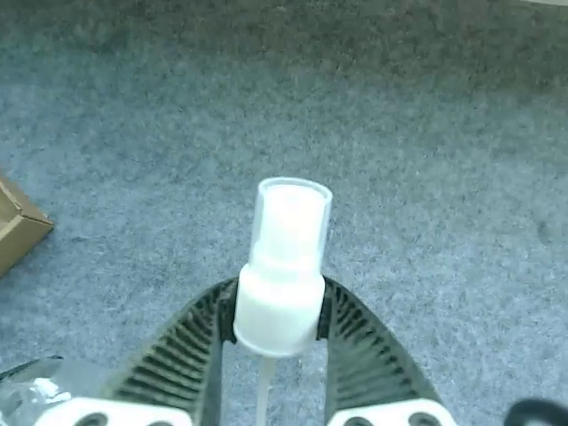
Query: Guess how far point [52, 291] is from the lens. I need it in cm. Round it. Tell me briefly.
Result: The image puts point [52, 291] at a depth of 32 centimetres.
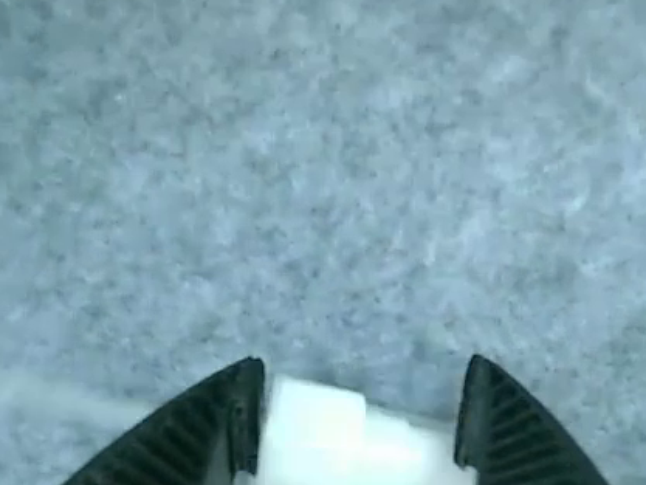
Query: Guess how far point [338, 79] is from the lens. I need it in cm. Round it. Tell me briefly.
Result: The image puts point [338, 79] at a depth of 12 centimetres.
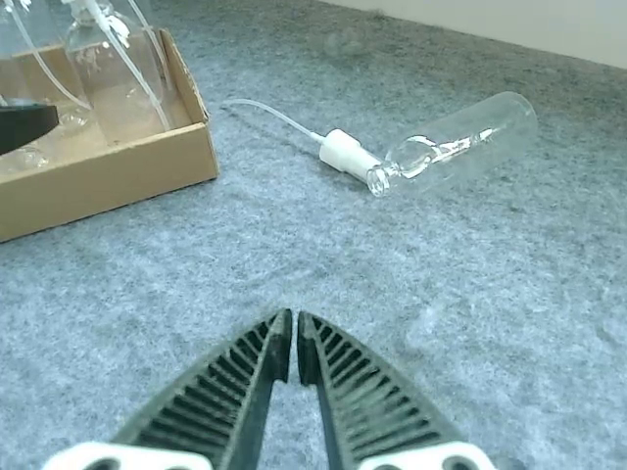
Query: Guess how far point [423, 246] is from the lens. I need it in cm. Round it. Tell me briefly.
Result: The image puts point [423, 246] at a depth of 25 centimetres.
